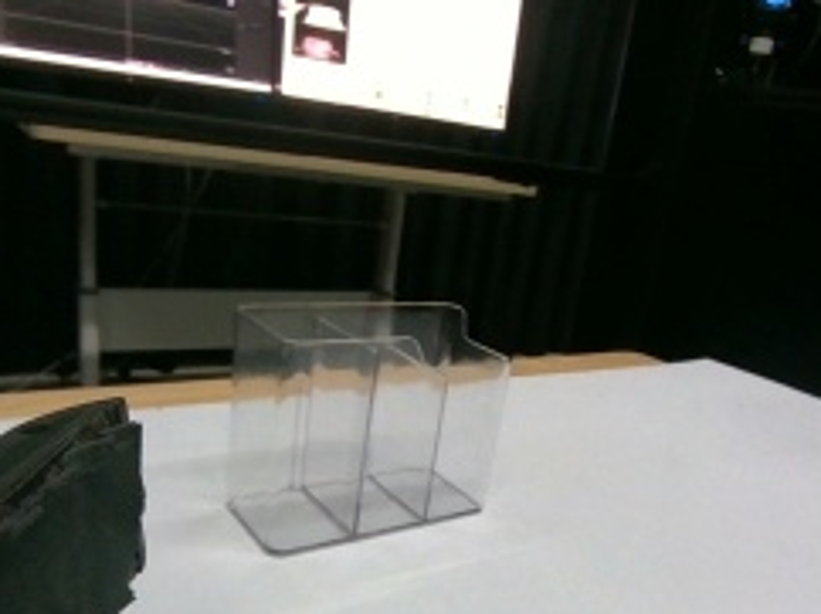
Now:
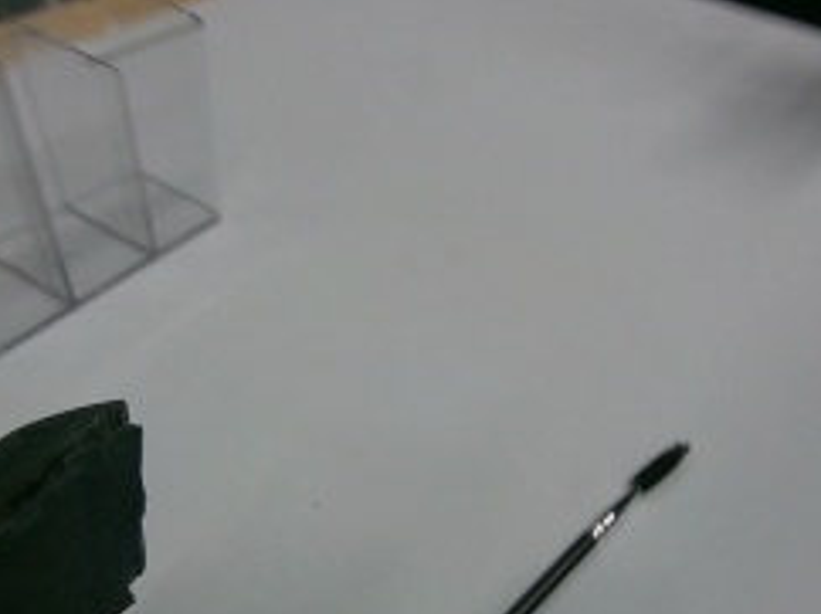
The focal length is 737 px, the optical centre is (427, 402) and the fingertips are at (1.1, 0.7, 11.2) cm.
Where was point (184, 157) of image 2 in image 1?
[466, 467]
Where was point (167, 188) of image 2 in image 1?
[446, 483]
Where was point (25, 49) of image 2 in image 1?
[394, 371]
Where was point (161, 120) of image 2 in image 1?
[461, 432]
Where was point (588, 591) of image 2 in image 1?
out of view
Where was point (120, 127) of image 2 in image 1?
[430, 439]
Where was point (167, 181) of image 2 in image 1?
[448, 479]
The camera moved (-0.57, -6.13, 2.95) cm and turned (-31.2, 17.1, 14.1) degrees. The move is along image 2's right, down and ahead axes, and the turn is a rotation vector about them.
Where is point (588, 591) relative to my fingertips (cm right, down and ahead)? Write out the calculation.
Same point in image 1: out of view, so can't triangulate
Depth: about 22.4 cm
Right of the camera = (x - centre x) * depth / focal length = (588 - 427) * 22.4 / 737 = 4.9 cm
Down from the camera = (y - centre y) * depth / focal length = (591 - 402) * 22.4 / 737 = 5.7 cm
Offset = (right, down, depth) - fingertips = (4.9, 5.7, 22.4) - (1.1, 0.7, 11.2) = (3.8, 5.0, 11.2) cm
Between the fingers? no
